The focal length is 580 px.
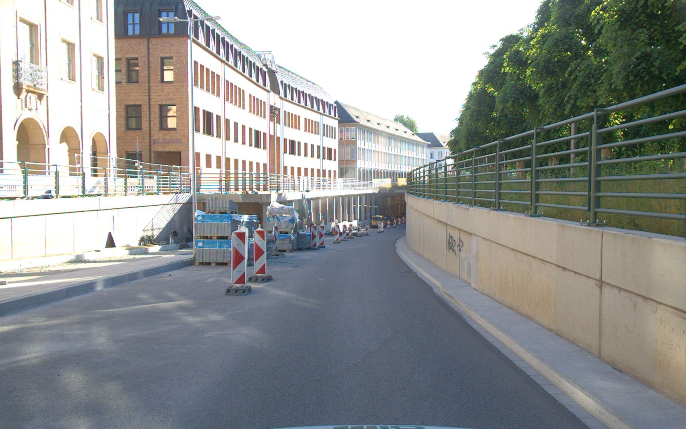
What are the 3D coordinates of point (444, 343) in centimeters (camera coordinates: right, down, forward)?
(116, 153, 701)

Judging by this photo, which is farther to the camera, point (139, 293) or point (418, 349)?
point (139, 293)

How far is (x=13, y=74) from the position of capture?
87.3ft

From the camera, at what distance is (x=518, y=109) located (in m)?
36.3

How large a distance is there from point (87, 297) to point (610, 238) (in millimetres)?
8914

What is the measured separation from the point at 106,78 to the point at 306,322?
107 ft

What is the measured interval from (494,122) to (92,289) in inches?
1177

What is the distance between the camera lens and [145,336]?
23.1ft

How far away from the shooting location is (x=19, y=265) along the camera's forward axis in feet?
58.6

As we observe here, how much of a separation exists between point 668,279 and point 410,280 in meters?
9.81

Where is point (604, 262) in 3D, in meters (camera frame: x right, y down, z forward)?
(2.55, 0.49, 5.77)

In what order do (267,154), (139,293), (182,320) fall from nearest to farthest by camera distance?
(182,320) < (139,293) < (267,154)

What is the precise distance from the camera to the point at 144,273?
47.6 ft

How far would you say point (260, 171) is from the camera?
7219 centimetres

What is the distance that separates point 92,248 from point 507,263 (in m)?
20.1

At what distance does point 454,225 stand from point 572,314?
24.4 feet

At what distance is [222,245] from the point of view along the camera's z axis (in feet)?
59.5

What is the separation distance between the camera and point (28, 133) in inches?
1148

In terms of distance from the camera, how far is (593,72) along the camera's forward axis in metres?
17.9

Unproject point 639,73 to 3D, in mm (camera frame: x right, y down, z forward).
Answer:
(7961, -3591, 15819)

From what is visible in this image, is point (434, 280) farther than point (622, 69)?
No

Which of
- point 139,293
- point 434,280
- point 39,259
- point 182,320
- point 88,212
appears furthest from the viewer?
point 88,212

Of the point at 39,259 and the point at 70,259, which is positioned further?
the point at 70,259
